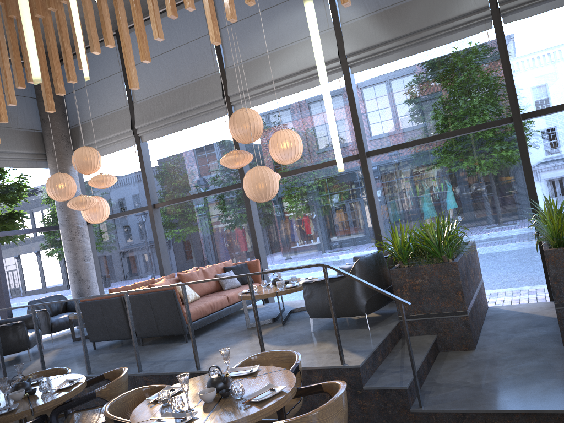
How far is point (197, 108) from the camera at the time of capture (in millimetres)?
8383

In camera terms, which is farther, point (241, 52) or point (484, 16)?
point (241, 52)

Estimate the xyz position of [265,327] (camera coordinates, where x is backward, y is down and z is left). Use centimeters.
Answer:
(-610, 146, 21)

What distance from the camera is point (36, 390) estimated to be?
426 cm

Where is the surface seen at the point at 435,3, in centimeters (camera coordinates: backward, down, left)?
(-654, -278, -205)

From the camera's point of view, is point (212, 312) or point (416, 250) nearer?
point (416, 250)

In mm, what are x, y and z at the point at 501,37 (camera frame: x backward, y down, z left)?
(-6212, -2210, -2791)

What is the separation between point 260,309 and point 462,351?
3421mm

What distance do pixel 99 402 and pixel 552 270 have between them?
190 inches

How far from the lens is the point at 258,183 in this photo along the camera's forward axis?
244 inches

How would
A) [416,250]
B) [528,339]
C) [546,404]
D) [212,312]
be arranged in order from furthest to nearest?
[212,312] > [416,250] > [528,339] > [546,404]

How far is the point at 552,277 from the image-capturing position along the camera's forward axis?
14.8 ft

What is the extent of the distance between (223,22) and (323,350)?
228 inches

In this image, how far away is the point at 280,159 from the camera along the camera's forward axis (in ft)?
21.4

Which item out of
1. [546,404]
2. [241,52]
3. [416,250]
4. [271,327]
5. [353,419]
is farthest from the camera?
[241,52]

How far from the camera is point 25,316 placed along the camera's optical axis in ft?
25.2

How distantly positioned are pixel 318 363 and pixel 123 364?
2581 millimetres

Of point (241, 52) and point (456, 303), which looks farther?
point (241, 52)

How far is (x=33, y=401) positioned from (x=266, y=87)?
17.9 ft

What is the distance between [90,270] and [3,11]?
4868mm

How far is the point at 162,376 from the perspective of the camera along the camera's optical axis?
4.91 metres

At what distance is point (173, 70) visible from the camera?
8.58m

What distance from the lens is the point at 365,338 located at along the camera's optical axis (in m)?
4.72
